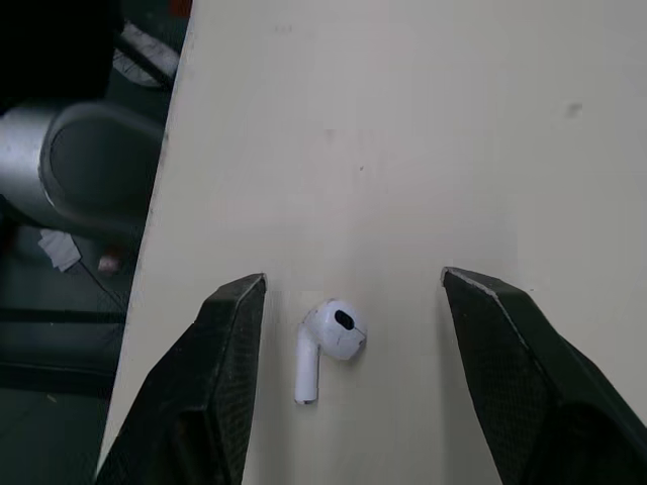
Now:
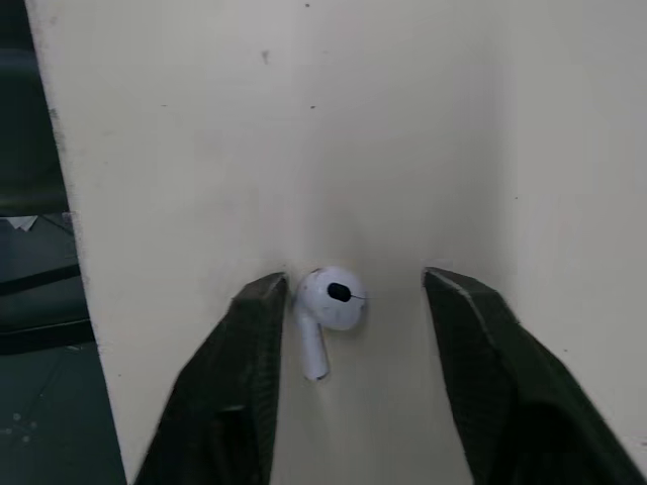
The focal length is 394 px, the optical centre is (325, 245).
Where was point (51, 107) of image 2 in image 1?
[167, 136]
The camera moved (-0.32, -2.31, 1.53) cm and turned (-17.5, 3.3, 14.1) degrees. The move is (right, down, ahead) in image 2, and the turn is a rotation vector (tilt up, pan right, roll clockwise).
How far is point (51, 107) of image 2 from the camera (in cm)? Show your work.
In image 1: (167, 136)
Lens distortion: too large to triangulate
Depth by eye ~ 9.2 cm
